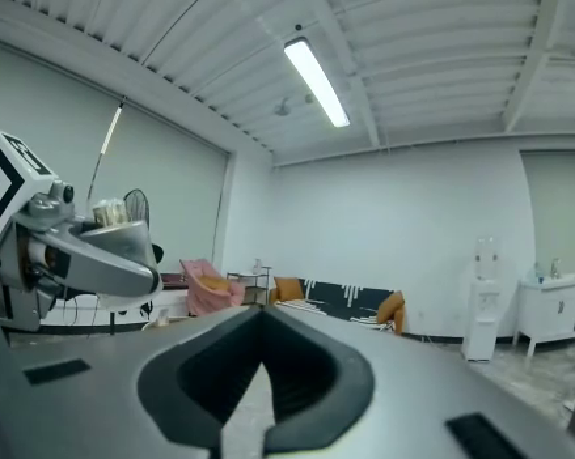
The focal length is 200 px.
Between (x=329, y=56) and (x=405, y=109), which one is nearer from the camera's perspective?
(x=329, y=56)

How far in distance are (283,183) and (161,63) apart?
2.73 metres

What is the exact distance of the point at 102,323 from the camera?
1.41m

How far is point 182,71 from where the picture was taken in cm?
162.5

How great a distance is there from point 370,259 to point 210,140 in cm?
294.3

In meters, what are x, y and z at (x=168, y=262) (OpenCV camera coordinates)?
(-1.524, 0.452, 2.276)

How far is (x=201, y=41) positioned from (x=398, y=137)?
9.258 ft

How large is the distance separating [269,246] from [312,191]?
126.3cm

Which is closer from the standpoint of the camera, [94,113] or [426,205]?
[94,113]

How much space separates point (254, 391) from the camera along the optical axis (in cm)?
127.4

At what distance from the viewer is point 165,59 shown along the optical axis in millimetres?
1416

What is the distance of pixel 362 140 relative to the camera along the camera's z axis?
9.346 ft

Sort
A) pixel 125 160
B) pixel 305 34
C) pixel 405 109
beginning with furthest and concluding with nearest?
1. pixel 405 109
2. pixel 125 160
3. pixel 305 34

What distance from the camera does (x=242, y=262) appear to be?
3.13m

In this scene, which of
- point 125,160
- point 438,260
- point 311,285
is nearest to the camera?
point 125,160

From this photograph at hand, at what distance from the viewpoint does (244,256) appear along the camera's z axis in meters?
3.14

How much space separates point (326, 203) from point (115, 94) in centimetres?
333.2

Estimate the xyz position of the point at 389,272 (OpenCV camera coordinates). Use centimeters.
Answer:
(142.4, 61.4, 263.1)

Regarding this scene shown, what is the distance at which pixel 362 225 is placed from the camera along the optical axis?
2.91 metres

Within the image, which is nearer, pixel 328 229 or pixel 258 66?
pixel 258 66

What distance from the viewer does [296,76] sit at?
5.812 ft

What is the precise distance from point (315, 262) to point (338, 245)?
1.535 ft

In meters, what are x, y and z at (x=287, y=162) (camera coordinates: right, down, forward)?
(0.013, -1.236, 3.520)
